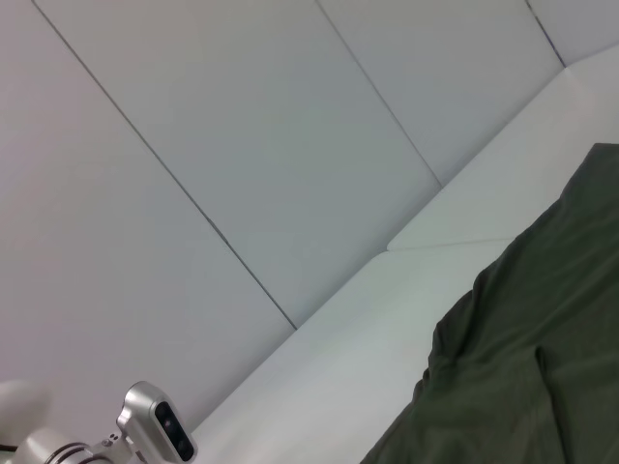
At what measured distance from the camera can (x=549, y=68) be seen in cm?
118.1

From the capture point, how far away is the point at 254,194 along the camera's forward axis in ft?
3.130

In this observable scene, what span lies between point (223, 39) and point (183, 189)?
0.250 meters

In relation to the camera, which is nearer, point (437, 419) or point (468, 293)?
point (437, 419)

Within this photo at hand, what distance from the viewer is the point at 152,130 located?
88.9 centimetres

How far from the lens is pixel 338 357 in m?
0.756

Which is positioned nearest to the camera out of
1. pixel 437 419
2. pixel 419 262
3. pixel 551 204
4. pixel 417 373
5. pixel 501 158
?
pixel 437 419

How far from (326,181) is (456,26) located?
0.397 metres

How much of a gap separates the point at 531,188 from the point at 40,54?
707 millimetres

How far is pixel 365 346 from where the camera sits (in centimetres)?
73.3

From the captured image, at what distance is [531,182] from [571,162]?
5.7cm

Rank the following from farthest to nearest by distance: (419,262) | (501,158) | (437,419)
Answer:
(501,158) → (419,262) → (437,419)

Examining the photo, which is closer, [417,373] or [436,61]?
[417,373]

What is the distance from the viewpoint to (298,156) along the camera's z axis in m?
0.986

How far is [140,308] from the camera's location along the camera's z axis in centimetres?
87.5

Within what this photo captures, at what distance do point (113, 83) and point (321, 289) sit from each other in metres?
0.458

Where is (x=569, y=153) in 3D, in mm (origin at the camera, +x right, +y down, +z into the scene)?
(354, -113, 823)

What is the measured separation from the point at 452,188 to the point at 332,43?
328 millimetres

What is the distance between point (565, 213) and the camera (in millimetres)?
666

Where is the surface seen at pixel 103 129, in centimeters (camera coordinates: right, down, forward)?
(-30.9, -15.3, 86.0)

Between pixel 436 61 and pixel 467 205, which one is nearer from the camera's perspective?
pixel 467 205

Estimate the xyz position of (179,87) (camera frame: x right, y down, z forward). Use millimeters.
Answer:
(-209, -226, 907)

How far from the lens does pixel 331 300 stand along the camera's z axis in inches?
37.88
